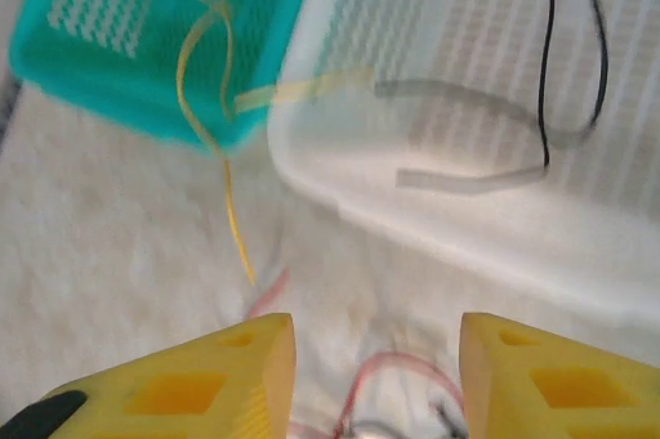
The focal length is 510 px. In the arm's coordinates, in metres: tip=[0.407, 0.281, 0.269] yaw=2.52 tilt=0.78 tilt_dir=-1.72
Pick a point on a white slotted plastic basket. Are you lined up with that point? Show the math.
White slotted plastic basket: at (652, 224)
Spot straight below the gripper: (539, 284)
Error right in the image ≈ 0.067 m
Error up in the image ≈ 0.035 m
Image right, in the arm's axes = (cos(yaw), sin(yaw)) = (cos(2.52), sin(2.52)) = (-0.813, 0.582)
Image up, in the arm's axes = (-sin(yaw), cos(yaw)) = (-0.582, -0.813)
Move = error right × image right + error up × image up = 0.067 × (-0.813, 0.582) + 0.035 × (-0.582, -0.813) = (-0.075, 0.011) m
Goal = tip + move = (0.407, 0.281) + (-0.075, 0.011) = (0.332, 0.292) m
Distance to move = √((-0.075)² + 0.011²) = 0.076 m
Lined up (within 0.02 m)? 0.076 ≥ 0.02, so no
